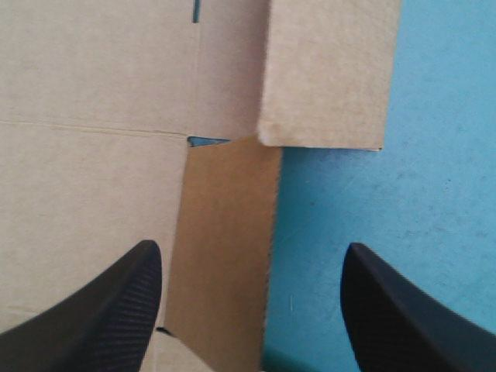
fingertips to the box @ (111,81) ... 146 millimetres
